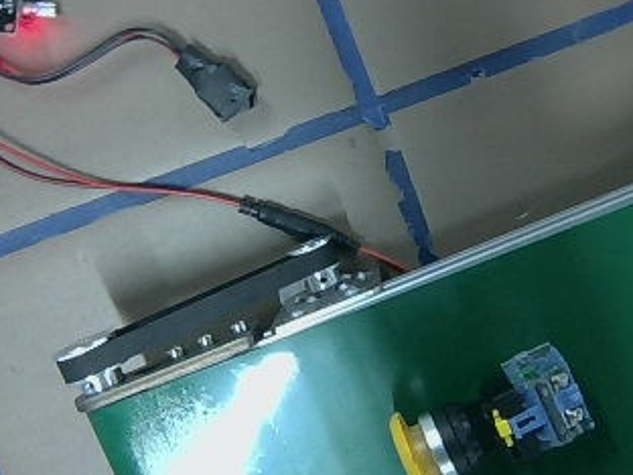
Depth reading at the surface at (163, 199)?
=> 460 mm.
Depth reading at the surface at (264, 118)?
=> 452 mm.
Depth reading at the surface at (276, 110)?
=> 451 mm.
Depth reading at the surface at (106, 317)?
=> 471 mm.
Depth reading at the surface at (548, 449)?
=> 393 mm.
